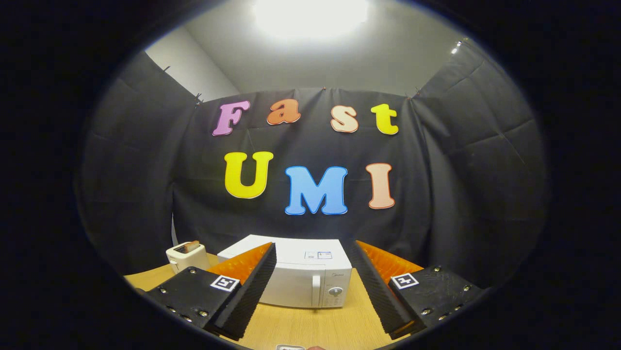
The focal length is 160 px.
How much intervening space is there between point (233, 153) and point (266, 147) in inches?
8.97

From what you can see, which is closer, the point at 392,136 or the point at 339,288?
the point at 339,288

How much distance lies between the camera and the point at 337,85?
2.215 meters

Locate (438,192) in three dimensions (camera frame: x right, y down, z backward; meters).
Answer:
(0.680, 0.071, -0.675)

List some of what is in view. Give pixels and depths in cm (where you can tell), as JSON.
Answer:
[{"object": "small cream toaster", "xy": [187, 255]}, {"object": "vertical handle", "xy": [316, 290], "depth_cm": 33.1}, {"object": "wooden table", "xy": [310, 325]}, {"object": "white microwave", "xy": [301, 277], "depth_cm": 34.7}]

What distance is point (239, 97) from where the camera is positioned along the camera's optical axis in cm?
104.2

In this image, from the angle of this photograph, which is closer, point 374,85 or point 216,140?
point 216,140

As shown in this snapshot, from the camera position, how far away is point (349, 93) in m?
1.025

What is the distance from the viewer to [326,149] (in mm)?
909

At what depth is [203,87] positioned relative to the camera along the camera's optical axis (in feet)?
4.863

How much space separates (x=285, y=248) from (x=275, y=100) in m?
1.103

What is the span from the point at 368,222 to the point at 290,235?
43.4 centimetres

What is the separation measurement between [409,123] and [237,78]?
301.7cm

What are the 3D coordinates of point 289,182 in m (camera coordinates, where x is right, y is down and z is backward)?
(-0.136, 0.007, -0.871)

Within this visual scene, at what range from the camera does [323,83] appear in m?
2.215

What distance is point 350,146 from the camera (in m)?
0.910

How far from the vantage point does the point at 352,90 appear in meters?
1.035
